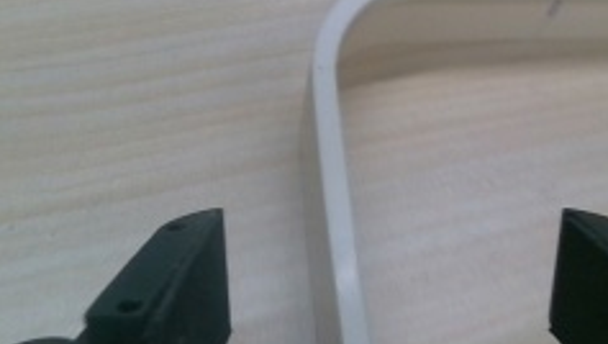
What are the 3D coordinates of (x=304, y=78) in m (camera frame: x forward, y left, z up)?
(0.175, 0.000, 0.029)

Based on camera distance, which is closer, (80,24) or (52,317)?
(52,317)

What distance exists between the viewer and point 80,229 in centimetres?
14.9

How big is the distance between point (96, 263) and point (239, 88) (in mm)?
65

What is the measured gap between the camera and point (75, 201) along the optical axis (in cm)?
15.3

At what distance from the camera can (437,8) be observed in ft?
0.578

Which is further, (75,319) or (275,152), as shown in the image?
(275,152)

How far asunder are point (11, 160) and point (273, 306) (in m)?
0.082

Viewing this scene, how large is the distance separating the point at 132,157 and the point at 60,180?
2.0 centimetres

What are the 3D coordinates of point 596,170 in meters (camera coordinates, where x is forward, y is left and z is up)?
(0.168, -0.091, 0.000)

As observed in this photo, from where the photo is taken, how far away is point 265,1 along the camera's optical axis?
7.38 inches

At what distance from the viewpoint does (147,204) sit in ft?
0.504

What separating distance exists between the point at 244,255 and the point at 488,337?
0.225ft

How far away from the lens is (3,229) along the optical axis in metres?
0.148

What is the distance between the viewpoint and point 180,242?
0.085 metres

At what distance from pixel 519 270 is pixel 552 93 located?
0.064m

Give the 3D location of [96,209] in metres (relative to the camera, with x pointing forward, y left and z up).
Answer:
(0.152, 0.055, -0.010)

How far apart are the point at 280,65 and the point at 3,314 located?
103mm

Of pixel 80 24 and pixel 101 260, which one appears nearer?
pixel 101 260

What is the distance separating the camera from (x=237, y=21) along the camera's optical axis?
0.600ft

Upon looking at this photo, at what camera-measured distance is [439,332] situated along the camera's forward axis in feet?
0.466
